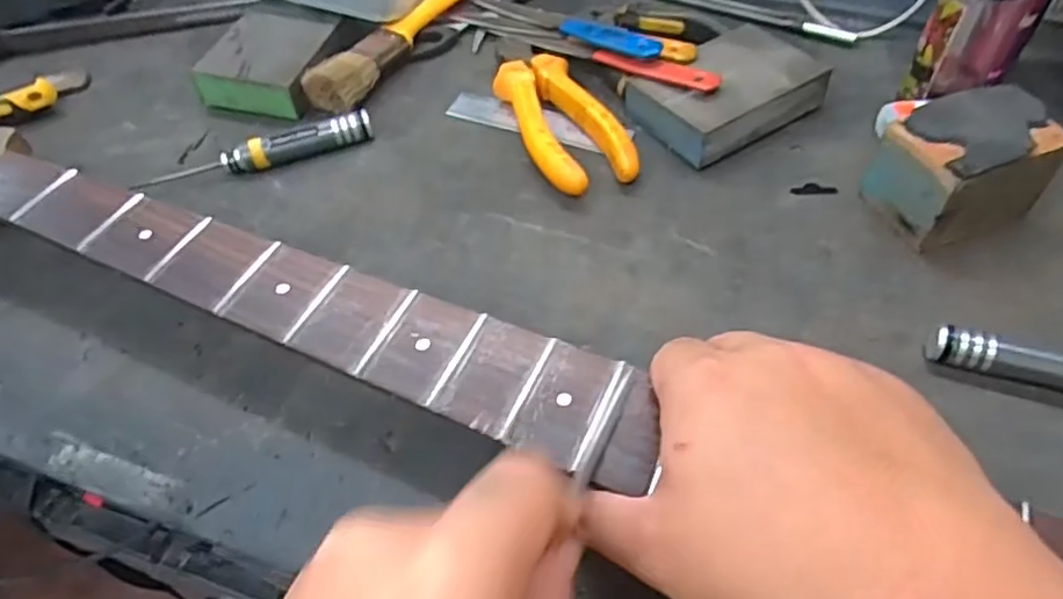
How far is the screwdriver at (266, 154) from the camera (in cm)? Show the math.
Edge pixels: (130, 187), (371, 124)
Real span across the line of sight ≈ 14.9 cm
Span in pixels = √((371 - 130)² + (187 - 124)²) = 249 px
Focal length ≈ 690 px
Depth = focal length × real span / span in pixels = 690 × 14.9 / 249 = 41.3 cm
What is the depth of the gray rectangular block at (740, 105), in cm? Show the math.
Edge pixels: (646, 132), (806, 52)
Real span across the line of sight ≈ 10.8 cm
Span in pixels = √((806 - 646)² + (132 - 52)²) = 179 px
Depth = focal length × real span / span in pixels = 690 × 10.8 / 179 = 41.6 cm
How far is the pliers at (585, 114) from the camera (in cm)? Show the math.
Edge pixels: (523, 59), (626, 183)
Real span across the line of sight ≈ 9.9 cm
Span in pixels = √((626 - 523)² + (183 - 59)²) = 161 px
Depth = focal length × real span / span in pixels = 690 × 9.9 / 161 = 42.4 cm
